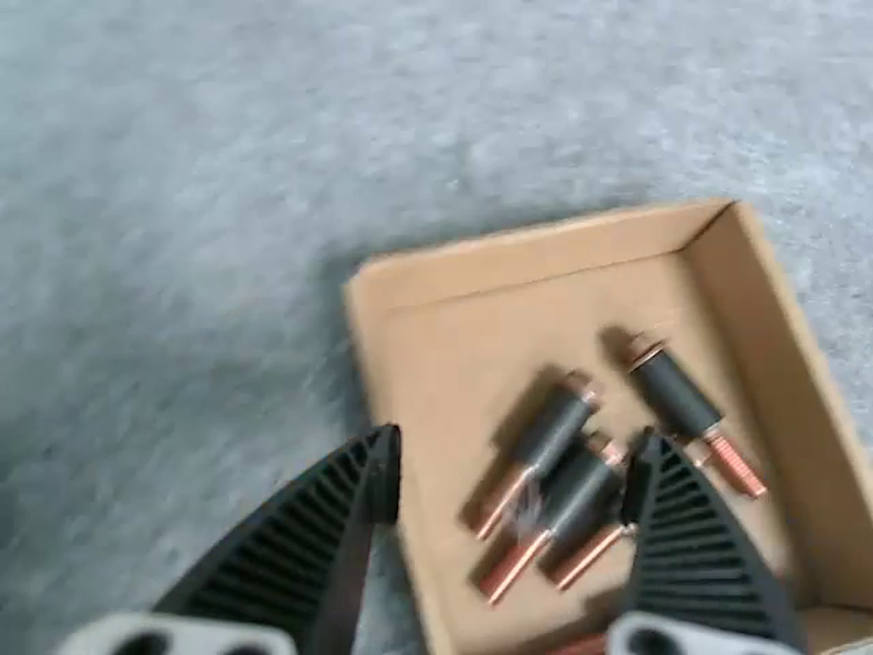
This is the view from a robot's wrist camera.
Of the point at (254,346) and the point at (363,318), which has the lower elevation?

Of the point at (254,346) and the point at (363,318), the point at (254,346) is lower.

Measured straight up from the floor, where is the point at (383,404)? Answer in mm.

Relative to the floor, the height of the point at (383,404) is 39 mm.

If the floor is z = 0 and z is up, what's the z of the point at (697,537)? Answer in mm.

Relative to the floor, the height of the point at (697,537) is 140 mm.

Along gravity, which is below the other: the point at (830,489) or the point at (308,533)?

Of the point at (830,489) and the point at (308,533), the point at (830,489) is lower.

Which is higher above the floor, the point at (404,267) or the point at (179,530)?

Of the point at (404,267) and the point at (179,530), the point at (404,267) is higher.

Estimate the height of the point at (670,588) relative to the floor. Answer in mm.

Measured up from the floor, the point at (670,588) is at 148 mm.

